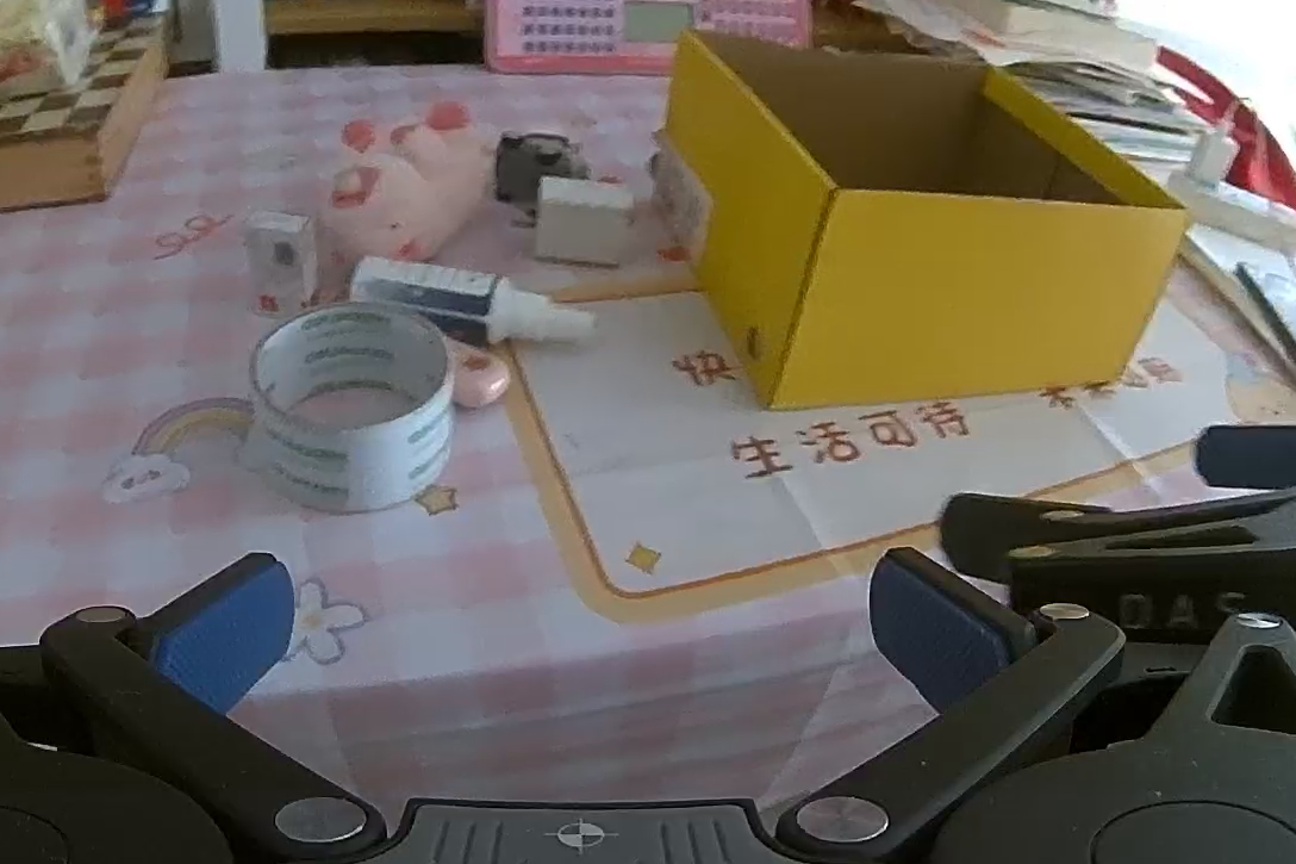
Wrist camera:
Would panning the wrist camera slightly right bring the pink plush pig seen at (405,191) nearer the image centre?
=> no
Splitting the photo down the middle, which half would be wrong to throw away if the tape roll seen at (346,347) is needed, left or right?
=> left
